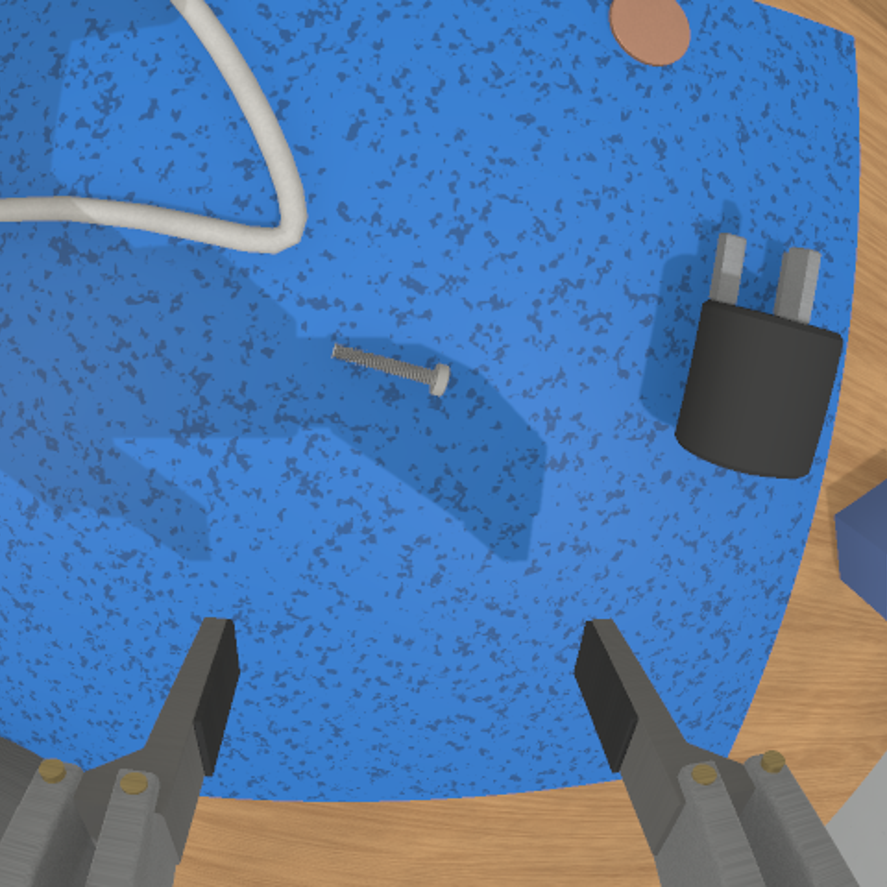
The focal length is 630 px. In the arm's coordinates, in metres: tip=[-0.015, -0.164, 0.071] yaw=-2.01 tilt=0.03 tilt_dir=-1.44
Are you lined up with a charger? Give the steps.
Charger: at (758, 372)
Going straight down, the gripper lands at: (401, 573)
Offset right in the picture ≈ 0.076 m
Offset up in the picture ≈ 0.066 m
Picture right, in the arm's axes = (cos(yaw), sin(yaw)) = (cos(-2.01), sin(-2.01)) = (-0.425, -0.905)
Picture up, in the arm's axes = (-sin(yaw), cos(yaw)) = (0.905, -0.425)
Move = offset right × picture right + offset up × picture up = 0.076 × (-0.425, -0.905) + 0.066 × (0.905, -0.425) = (0.027, -0.097) m
New position = tip + move = (-0.015, -0.164) + (0.027, -0.097) = (0.012, -0.261) m
Length of the move = √(0.027² + (-0.097)²) = 0.101 m
Lined up (within 0.02 m)? 0.101 ≥ 0.02, so no
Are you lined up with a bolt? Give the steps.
Bolt: at (398, 366)
Going straight down, the gripper lands at: (401, 573)
Offset right in the picture ≈ -0.003 m
Offset up in the picture ≈ 0.058 m
Picture right, in the arm's axes = (cos(yaw), sin(yaw)) = (cos(-2.01), sin(-2.01)) = (-0.425, -0.905)
Picture up, in the arm's axes = (-sin(yaw), cos(yaw)) = (0.905, -0.425)
Move = offset right × picture right + offset up × picture up = -0.003 × (-0.425, -0.905) + 0.058 × (0.905, -0.425) = (0.054, -0.022) m
New position = tip + move = (-0.015, -0.164) + (0.054, -0.022) = (0.039, -0.186) m
Length of the move = √(0.054² + (-0.022)²) = 0.058 m
Lined up (within 0.02 m)? 0.058 ≥ 0.02, so no
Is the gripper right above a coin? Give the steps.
Coin: at (651, 30)
Going straight down, the gripper lands at: (401, 573)
Offset right in the picture ≈ 0.058 m
Offset up in the picture ≈ 0.148 m
Picture right, in the arm's axes = (cos(yaw), sin(yaw)) = (cos(-2.01), sin(-2.01)) = (-0.425, -0.905)
Picture up, in the arm's axes = (-sin(yaw), cos(yaw)) = (0.905, -0.425)
Move = offset right × picture right + offset up × picture up = 0.058 × (-0.425, -0.905) + 0.148 × (0.905, -0.425) = (0.109, -0.115) m
New position = tip + move = (-0.015, -0.164) + (0.109, -0.115) = (0.094, -0.279) m
Length of the move = √(0.109² + (-0.115)²) = 0.158 m
Lined up (within 0.02 m)? 0.158 ≥ 0.02, so no
